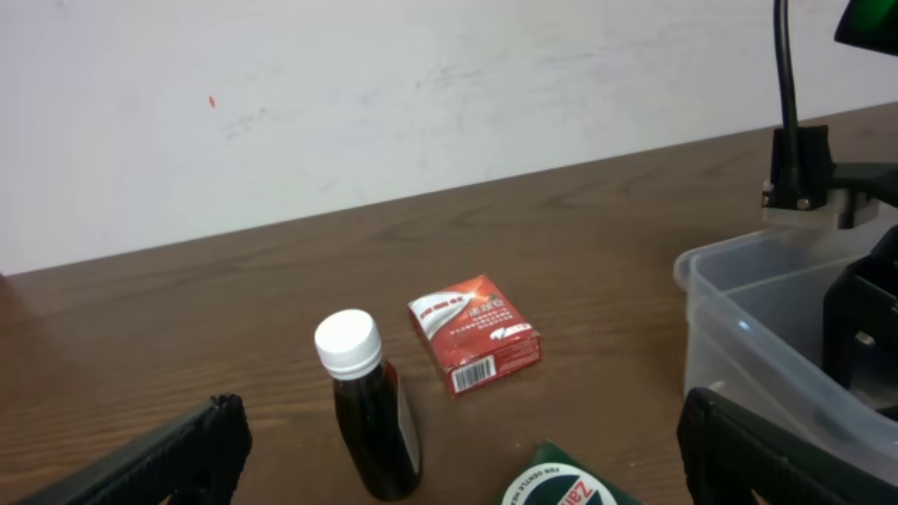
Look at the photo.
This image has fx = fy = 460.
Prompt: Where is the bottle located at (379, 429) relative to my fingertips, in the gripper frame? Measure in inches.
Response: left 1.4; down 4.4; forward 3.9

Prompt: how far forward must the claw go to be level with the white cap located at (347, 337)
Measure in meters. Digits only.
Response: 0.109

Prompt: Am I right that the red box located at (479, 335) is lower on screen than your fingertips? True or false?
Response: False.

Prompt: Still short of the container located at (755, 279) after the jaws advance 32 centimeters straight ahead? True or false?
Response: False.

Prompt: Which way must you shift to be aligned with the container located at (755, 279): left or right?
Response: right

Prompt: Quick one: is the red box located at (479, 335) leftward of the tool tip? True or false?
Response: False.

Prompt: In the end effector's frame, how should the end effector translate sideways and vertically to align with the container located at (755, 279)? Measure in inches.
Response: right 7.1; down 2.4

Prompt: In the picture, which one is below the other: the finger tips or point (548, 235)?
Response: The finger tips.

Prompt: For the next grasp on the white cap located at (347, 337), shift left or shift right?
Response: left

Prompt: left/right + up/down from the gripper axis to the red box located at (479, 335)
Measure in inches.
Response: right 0.7; down 4.7

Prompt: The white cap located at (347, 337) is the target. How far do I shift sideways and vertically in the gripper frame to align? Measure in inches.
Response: left 2.0; down 2.4

